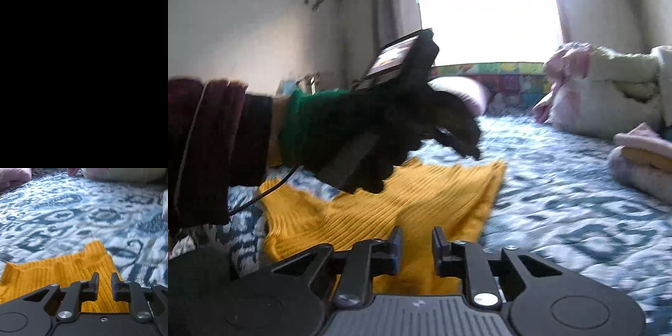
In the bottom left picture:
estimated 3D distance, the point at (26, 189) to the blue patterned bed @ (71, 214)	573 mm
closer one (the point at (42, 238), the blue patterned bed @ (71, 214))	the point at (42, 238)
point-to-point distance the point at (144, 173)–the point at (42, 238)	664 mm
the point at (49, 208) depth from viewpoint	460 mm
the point at (9, 232)–the point at (113, 306) distance	361 mm
depth at the point at (113, 306)	151 mm
the point at (26, 189) camera distance	759 mm
which farther the point at (39, 188) vs the point at (9, 232)	the point at (39, 188)
